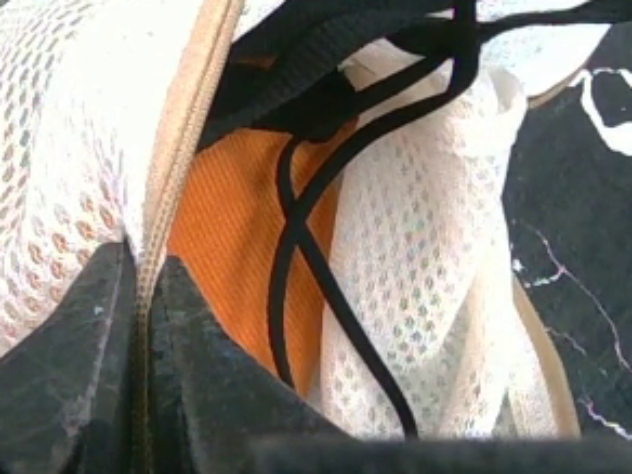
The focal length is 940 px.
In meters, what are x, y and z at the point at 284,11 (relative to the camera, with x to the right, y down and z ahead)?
(-0.007, -0.045, 0.187)

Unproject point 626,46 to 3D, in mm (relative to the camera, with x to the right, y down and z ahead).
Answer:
(106, -67, 344)

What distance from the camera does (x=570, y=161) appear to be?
0.337 metres

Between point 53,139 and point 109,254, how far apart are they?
0.031m

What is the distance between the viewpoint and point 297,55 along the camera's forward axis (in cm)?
18.9

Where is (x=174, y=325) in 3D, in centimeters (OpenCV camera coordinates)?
(-1.6, 1.0, 10.6)

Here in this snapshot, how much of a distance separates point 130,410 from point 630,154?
0.293 m

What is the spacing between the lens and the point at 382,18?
0.617ft

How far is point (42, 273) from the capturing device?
0.147 m

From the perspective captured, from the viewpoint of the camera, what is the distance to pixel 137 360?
0.342 ft

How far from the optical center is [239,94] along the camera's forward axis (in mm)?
194

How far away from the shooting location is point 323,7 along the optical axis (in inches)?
7.32

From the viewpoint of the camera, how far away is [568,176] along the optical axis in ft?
1.105

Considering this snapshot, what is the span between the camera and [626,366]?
13.73 inches
